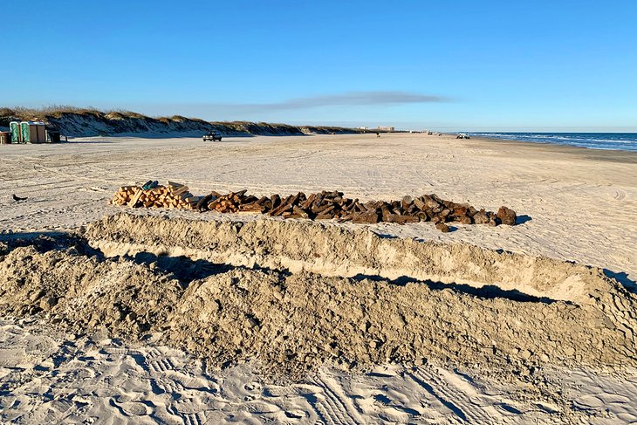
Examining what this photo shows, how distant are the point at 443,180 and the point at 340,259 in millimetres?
10641

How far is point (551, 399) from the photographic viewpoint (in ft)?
11.4

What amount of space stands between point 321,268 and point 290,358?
257 cm

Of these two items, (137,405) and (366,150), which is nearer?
(137,405)

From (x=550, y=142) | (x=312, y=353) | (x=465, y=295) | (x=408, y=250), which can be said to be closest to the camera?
(x=312, y=353)

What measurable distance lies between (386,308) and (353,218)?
179 inches

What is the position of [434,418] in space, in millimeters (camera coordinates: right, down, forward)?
(920, 1627, 3256)

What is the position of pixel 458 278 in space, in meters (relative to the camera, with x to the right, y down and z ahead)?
(2.07, 0.98, 6.09)

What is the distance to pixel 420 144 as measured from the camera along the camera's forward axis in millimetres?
44594

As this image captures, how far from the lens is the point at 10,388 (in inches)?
141

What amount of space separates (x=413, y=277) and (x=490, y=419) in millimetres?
3008

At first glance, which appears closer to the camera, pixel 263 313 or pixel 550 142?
pixel 263 313

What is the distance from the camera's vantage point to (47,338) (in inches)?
172

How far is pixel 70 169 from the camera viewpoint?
715 inches

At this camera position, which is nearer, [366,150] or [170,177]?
[170,177]

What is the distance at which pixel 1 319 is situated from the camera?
15.7 feet

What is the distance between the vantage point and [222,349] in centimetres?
414

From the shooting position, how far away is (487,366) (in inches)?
153

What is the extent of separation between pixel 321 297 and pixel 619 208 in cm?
1000

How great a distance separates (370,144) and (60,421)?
4333 centimetres

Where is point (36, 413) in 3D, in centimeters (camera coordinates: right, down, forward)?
(-224, 159, 327)

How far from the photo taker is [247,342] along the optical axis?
13.9ft

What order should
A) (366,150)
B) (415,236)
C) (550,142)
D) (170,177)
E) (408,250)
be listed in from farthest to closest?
(550,142), (366,150), (170,177), (415,236), (408,250)
